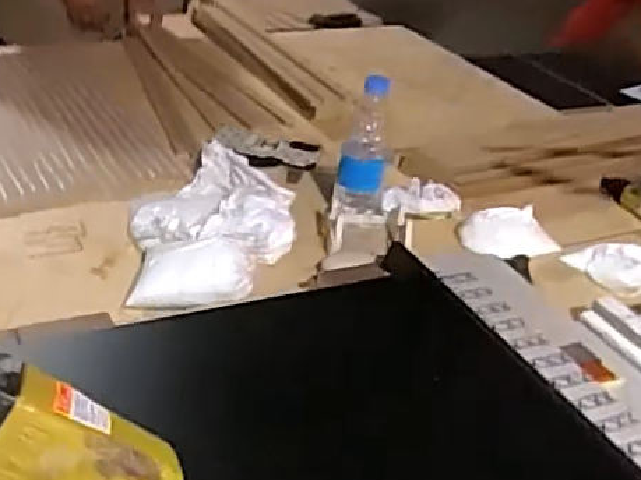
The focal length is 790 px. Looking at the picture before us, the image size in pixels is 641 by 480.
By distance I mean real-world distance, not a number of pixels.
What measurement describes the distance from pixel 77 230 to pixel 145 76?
0.637 meters

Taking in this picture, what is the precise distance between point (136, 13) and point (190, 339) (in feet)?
3.995

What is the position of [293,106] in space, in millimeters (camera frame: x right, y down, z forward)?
(-56, -260, 1538)

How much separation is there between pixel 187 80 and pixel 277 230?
67.7cm

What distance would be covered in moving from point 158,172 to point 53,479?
37.37 inches

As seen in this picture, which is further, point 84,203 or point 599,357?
point 84,203

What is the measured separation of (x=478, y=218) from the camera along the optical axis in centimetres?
119.2

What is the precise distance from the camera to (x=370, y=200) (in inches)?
45.85

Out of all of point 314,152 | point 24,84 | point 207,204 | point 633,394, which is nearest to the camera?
point 633,394

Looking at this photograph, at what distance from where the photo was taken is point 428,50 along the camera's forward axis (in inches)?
70.81

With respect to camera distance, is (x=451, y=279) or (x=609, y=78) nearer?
(x=451, y=279)

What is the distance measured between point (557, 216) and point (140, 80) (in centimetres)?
80.1

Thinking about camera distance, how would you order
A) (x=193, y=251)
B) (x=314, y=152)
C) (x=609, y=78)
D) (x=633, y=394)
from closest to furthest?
1. (x=633, y=394)
2. (x=193, y=251)
3. (x=314, y=152)
4. (x=609, y=78)

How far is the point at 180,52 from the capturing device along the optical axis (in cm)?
174.6

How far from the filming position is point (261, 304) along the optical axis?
34.46 inches

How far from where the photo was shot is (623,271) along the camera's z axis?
3.703 ft

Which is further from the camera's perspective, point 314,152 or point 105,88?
point 105,88

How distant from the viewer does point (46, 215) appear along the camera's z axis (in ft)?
3.437

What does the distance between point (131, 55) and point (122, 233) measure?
67.0 cm

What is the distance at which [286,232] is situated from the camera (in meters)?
1.035

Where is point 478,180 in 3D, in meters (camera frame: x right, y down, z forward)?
(0.241, -0.094, 1.286)

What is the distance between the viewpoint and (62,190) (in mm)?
1113

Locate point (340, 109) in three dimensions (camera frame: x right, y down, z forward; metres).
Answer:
(0.030, -0.239, 1.460)
